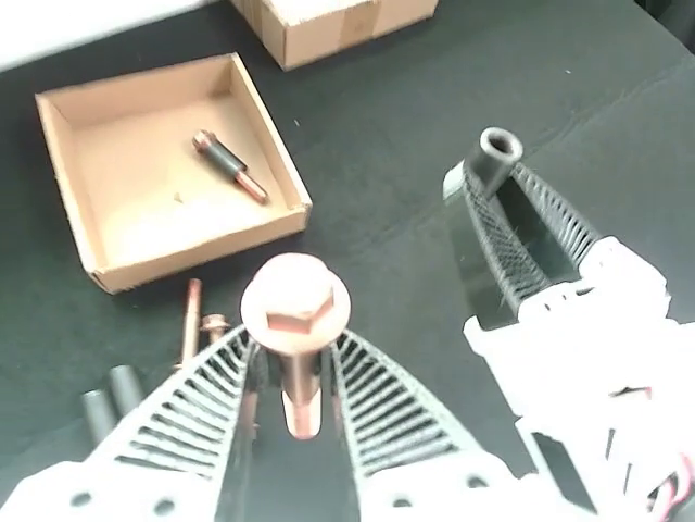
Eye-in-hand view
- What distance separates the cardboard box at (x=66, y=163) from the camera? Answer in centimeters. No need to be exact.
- 37 cm.
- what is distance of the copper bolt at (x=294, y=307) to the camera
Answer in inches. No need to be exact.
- 4 in.
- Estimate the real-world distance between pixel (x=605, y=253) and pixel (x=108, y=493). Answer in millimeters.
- 197 mm.
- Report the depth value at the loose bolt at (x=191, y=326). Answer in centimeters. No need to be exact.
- 36 cm.
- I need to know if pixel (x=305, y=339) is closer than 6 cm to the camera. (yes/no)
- No.
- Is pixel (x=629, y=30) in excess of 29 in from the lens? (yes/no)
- No.
